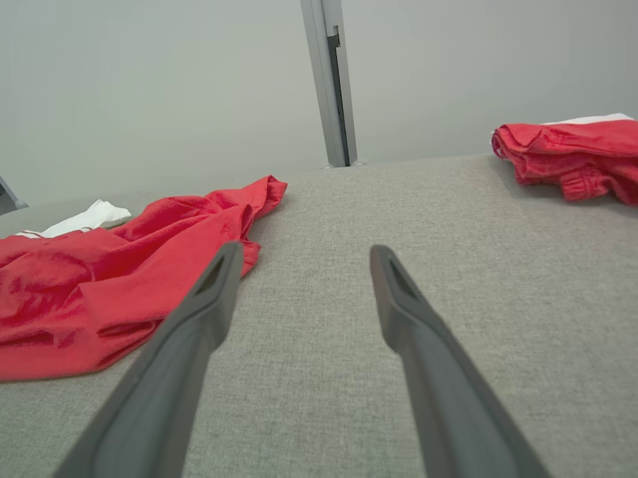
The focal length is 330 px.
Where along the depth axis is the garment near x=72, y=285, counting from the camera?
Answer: Maybe 0.247 meters.
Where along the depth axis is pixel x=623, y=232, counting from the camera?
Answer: Maybe 0.230 meters.
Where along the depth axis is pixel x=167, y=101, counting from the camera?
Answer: Maybe 0.695 meters.
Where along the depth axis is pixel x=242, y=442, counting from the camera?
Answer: Maybe 0.159 meters.
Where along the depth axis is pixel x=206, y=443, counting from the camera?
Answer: Maybe 0.161 meters.
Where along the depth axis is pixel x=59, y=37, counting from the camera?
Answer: Maybe 0.646 meters.
